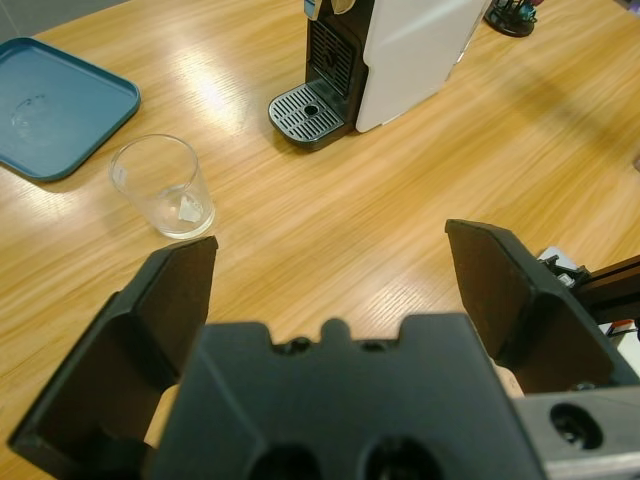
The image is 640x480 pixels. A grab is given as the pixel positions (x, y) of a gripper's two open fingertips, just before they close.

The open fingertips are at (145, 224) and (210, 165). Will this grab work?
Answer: Yes

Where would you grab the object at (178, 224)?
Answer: [[119, 204], [207, 164]]

